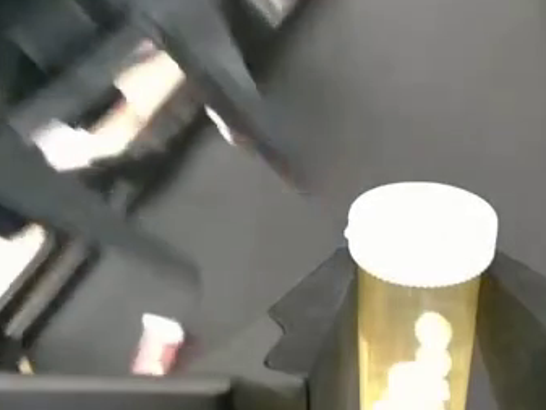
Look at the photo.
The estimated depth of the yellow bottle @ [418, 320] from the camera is 9.5 cm.
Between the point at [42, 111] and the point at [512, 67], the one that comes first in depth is the point at [42, 111].
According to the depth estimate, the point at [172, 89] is 53.2 cm from the camera.
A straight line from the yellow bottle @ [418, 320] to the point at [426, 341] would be 0.5 cm long.
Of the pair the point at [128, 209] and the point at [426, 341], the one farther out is the point at [128, 209].
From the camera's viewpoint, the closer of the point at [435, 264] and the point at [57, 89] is the point at [435, 264].
